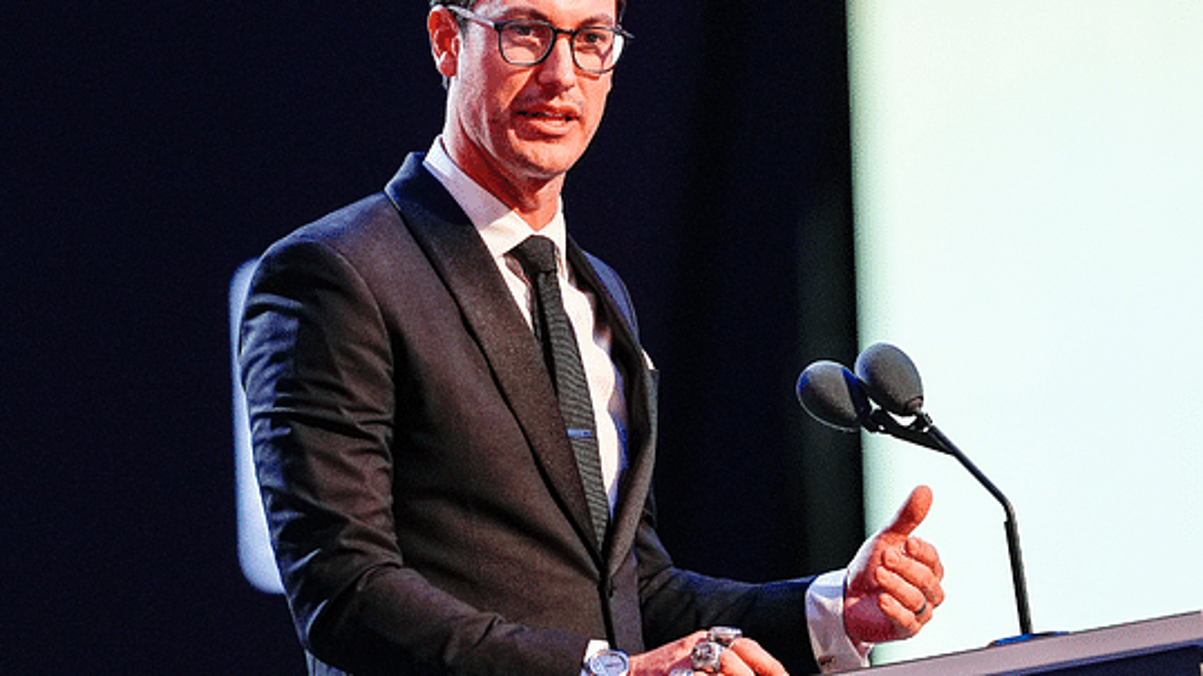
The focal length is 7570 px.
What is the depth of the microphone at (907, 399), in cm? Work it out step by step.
Opposite edges: (859, 353), (1033, 623)
Real span across the view ≈ 24.5 cm
Apparent span = sqrt((1033 - 859)^2 + (623 - 353)^2) = 321 px
Distance from the camera = focal length * real span / apparent span = 7570 * 24.5 / 321 = 577.8 cm
